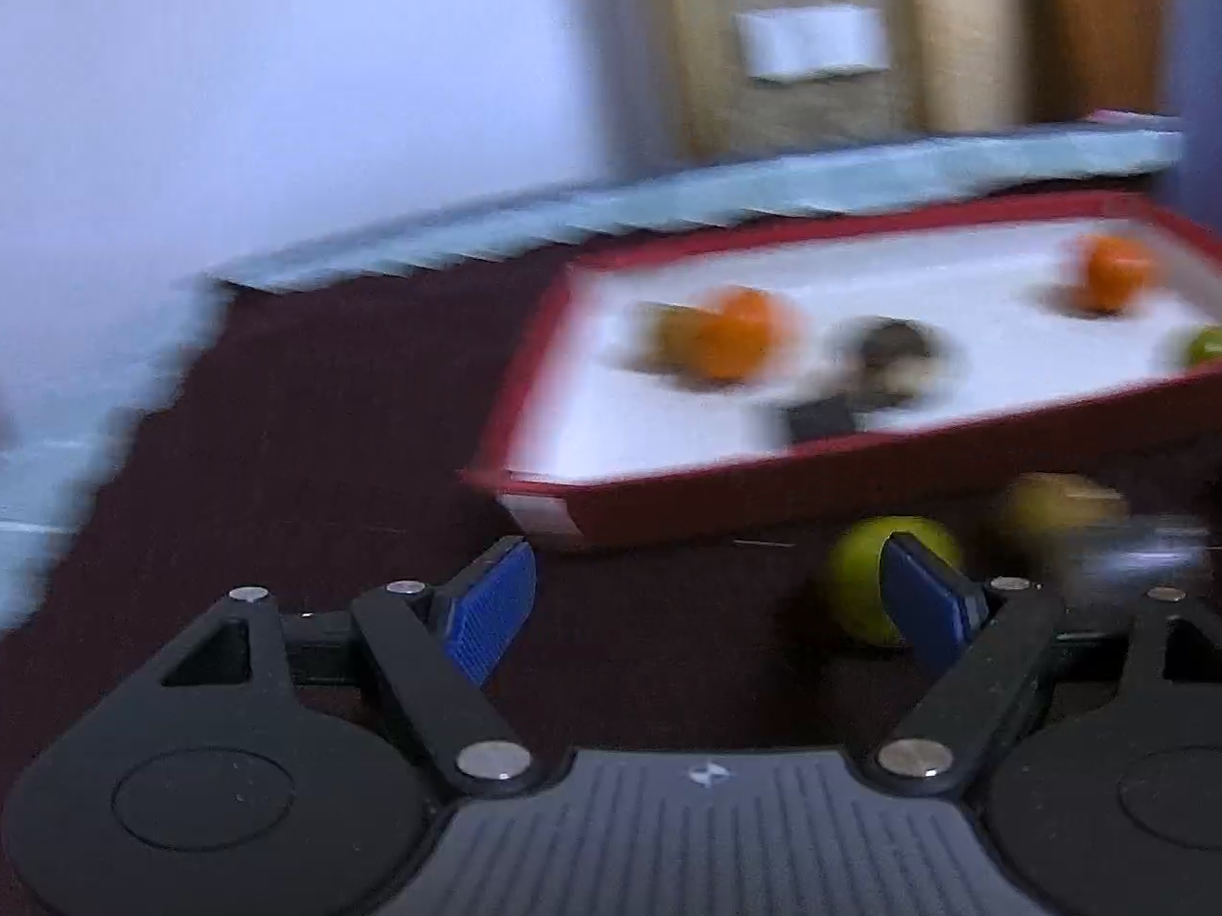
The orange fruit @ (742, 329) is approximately 0.033 m in width.
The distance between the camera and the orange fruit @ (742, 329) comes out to 0.292 m.
